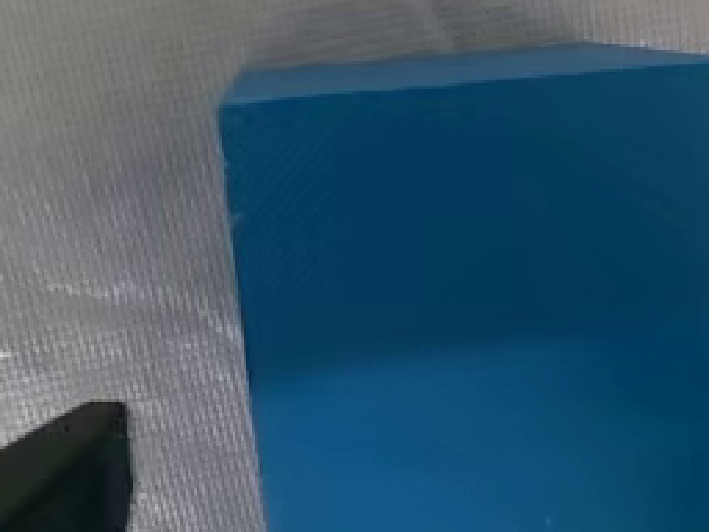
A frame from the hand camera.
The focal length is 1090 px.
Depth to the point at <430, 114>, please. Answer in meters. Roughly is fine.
Roughly 0.08 meters.

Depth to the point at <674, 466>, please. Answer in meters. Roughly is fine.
Roughly 0.09 meters.

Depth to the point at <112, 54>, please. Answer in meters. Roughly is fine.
Roughly 0.11 meters.

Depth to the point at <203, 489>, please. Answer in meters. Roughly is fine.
Roughly 0.13 meters.

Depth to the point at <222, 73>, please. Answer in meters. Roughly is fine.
Roughly 0.12 meters.

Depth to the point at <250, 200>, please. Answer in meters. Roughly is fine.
Roughly 0.08 meters.

